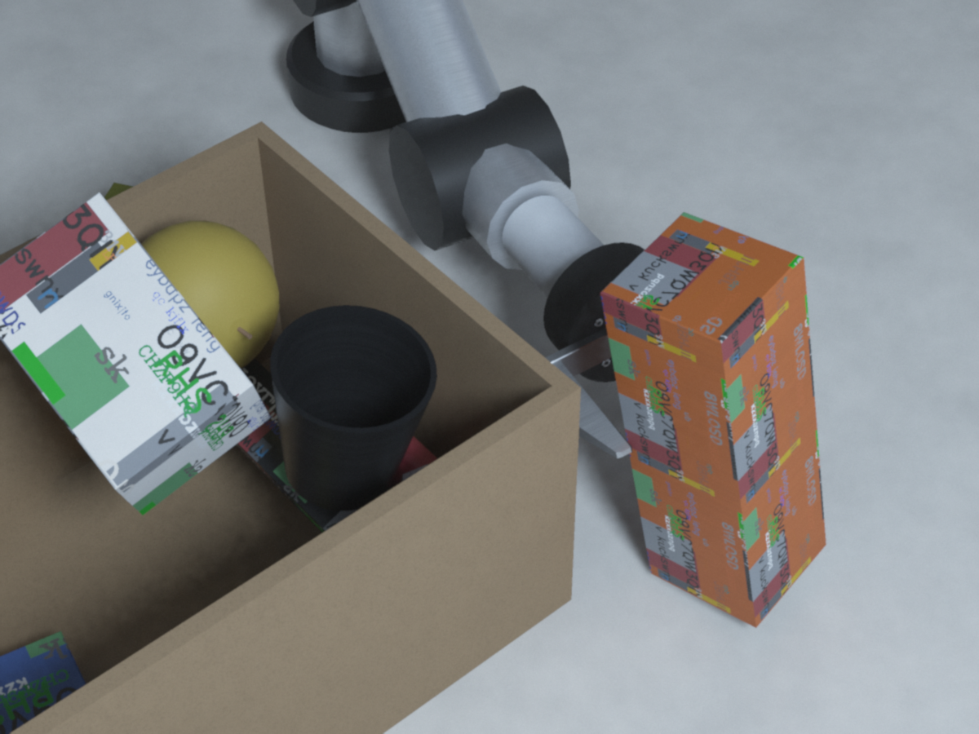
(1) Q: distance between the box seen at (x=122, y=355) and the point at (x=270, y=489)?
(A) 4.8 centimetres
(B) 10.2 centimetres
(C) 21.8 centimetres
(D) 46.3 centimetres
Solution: (C) 21.8 centimetres
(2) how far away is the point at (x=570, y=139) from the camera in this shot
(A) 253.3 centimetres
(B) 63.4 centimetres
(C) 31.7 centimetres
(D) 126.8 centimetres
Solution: (D) 126.8 centimetres
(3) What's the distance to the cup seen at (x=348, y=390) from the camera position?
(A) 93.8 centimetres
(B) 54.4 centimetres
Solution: (A) 93.8 centimetres
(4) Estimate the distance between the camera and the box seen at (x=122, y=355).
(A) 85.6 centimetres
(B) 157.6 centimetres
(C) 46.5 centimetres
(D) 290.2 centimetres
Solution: (A) 85.6 centimetres
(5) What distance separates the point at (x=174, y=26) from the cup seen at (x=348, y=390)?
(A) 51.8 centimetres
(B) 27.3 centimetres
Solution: (A) 51.8 centimetres
